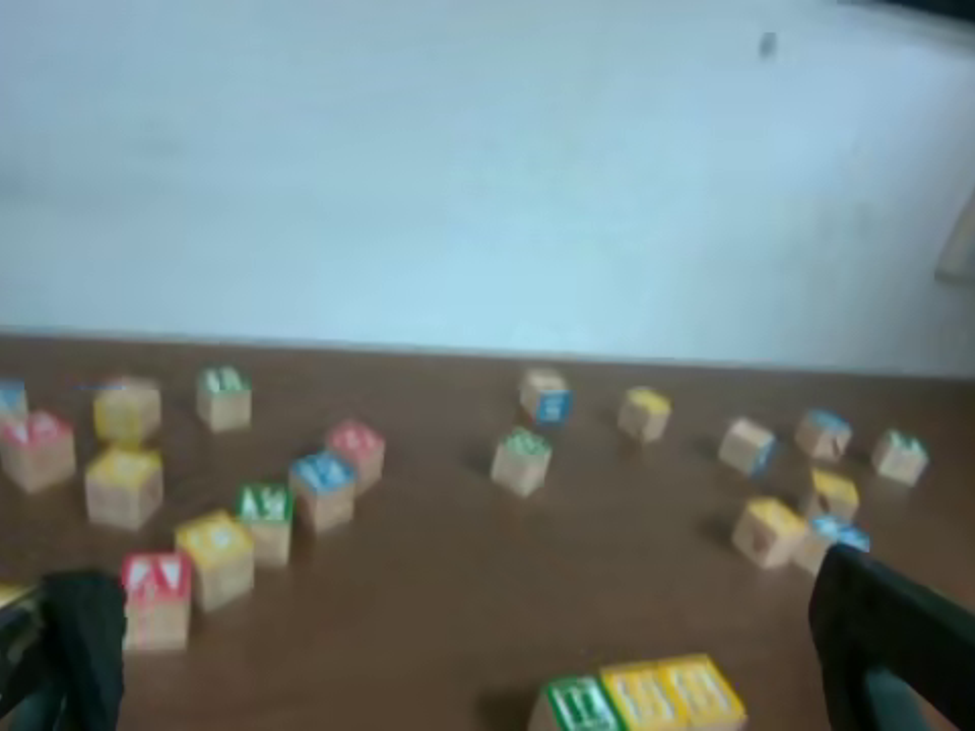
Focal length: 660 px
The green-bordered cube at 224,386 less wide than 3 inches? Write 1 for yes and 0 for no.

1

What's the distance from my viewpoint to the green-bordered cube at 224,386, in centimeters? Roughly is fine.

48

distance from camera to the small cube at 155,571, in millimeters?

311

